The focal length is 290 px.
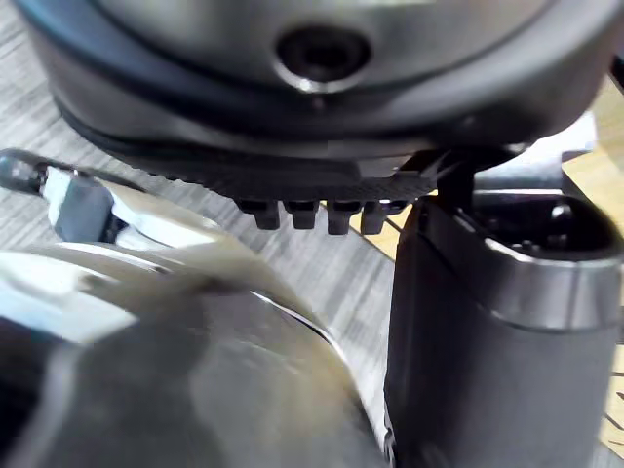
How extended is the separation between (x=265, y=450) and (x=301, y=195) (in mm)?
68

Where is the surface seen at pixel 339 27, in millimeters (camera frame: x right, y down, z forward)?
(2, -27, 35)

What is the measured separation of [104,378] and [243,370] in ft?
0.12

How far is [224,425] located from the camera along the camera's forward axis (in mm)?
78

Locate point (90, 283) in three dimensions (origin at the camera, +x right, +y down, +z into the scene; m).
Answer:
(-0.085, 0.012, 0.107)

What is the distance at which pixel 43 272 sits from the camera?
0.10m

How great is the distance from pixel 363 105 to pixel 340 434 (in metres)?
0.09

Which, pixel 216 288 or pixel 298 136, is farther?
pixel 216 288

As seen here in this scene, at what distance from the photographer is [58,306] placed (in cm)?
9.1

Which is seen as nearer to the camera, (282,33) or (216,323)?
(282,33)

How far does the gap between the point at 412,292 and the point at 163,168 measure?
0.195ft

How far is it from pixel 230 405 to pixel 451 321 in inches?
2.65

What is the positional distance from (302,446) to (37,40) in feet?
0.33

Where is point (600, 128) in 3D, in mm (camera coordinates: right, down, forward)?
(219, -98, 227)

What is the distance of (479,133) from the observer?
0.05 meters

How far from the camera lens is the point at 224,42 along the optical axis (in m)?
0.04

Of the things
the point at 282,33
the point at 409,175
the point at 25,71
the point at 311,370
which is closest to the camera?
the point at 282,33

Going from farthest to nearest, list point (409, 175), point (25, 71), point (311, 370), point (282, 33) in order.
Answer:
point (25, 71) → point (311, 370) → point (409, 175) → point (282, 33)

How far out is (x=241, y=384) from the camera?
9.1 centimetres

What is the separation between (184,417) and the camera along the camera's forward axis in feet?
0.25

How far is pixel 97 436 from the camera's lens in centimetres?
6.4

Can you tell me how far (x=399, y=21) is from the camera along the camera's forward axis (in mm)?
34
